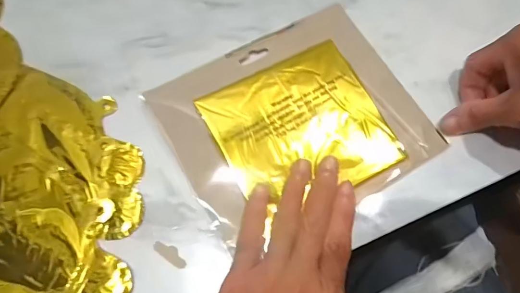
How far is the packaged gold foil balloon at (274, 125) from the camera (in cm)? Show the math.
Endpoints: (188, 178), (397, 78)
True span ≈ 18.7 cm
Apparent span = √((397 - 188)² + (178 - 78)²) = 232 px
Focal length ≈ 370 px
Depth = focal length · true span / apparent span = 370 · 18.7 / 232 = 29.8 cm
